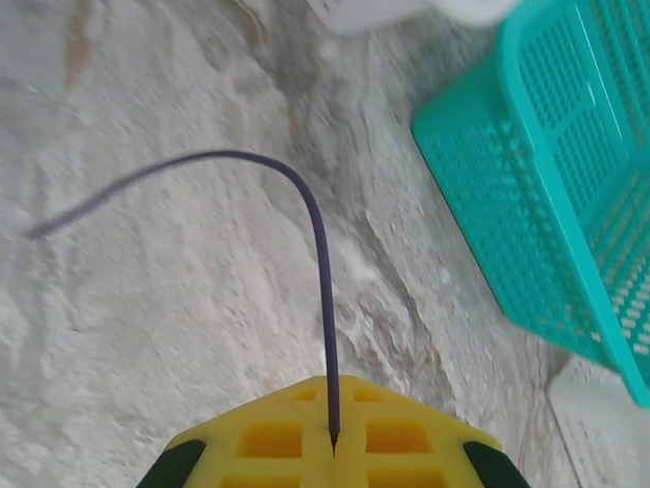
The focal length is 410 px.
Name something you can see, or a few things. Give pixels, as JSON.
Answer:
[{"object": "dark wire", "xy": [319, 244]}]

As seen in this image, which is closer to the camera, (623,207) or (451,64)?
(451,64)

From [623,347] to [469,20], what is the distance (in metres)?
0.198

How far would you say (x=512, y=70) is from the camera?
0.604ft

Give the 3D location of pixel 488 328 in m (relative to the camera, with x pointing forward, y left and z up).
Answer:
(0.331, -0.132, -0.068)

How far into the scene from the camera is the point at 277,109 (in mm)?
239

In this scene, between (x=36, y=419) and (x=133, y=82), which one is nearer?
(x=36, y=419)

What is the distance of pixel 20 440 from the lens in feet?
0.560

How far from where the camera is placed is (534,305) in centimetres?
28.9

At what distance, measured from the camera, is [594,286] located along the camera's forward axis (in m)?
0.217

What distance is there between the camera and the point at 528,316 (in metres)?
0.306

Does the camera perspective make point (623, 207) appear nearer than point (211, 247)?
No

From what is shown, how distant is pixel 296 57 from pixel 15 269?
18.3cm

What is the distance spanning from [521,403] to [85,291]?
34.5 centimetres

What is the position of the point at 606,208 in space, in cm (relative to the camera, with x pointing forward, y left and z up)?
(41.4, -28.8, 3.6)

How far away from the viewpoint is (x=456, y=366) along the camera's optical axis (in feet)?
1.018

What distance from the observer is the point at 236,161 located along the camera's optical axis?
22.4 centimetres

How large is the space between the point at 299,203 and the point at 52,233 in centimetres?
12.5
